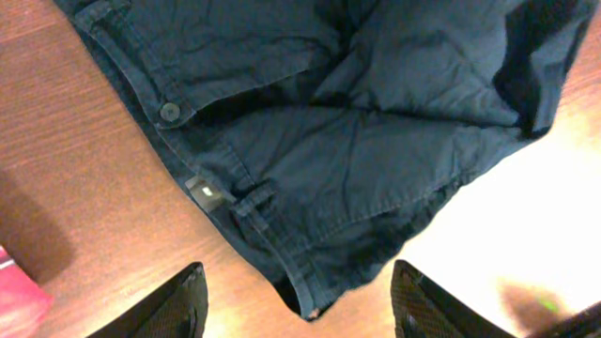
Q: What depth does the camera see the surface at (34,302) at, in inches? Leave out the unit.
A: 10.6
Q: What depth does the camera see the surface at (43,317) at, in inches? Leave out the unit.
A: 12.2
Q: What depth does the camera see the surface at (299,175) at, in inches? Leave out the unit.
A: 10.7
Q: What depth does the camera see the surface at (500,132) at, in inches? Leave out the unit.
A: 11.9
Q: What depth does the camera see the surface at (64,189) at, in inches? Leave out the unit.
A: 11.6
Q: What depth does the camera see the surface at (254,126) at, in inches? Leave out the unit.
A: 10.6
